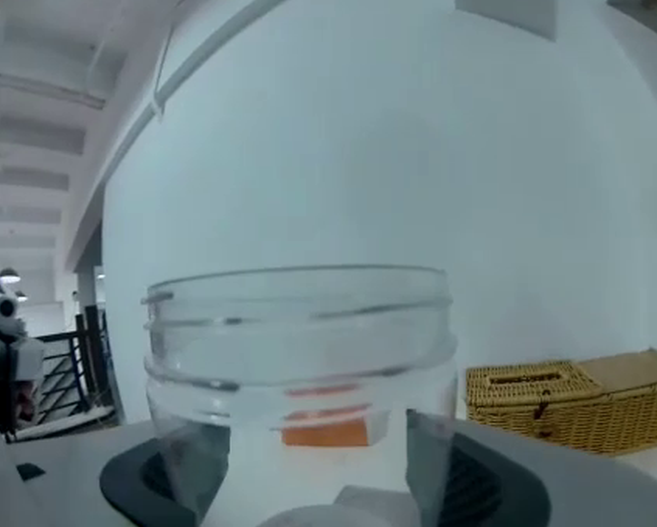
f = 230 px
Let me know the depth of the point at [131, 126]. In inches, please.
40.7 in
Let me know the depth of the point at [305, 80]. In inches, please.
21.4 in
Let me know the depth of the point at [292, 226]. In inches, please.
21.0 in
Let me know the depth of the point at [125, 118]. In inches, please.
44.7 in
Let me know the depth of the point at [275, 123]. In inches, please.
22.7 in
